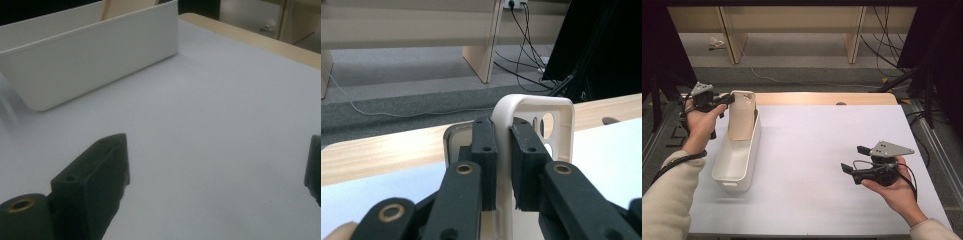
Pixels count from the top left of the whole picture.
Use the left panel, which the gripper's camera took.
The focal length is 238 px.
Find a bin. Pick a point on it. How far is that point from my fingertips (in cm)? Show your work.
Where the fingertips would meet: at (214, 144), depth ≈ 11.2 cm
Bin: at (85, 49), depth ≈ 32.1 cm
Forward = object depth - fingertip depth = 32.1 - 11.2 = 20.9 cm
Right of the fingertips ≈ -15.9 cm
Down from the fingertips ≈ -11.7 cm
Straight-line distance = √(forward² + right² + down²) = √(20.9² + (-15.9)² + (-11.7)²) = 28.7 cm
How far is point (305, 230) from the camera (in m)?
0.199
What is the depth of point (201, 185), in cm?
23.6
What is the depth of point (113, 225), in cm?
21.0
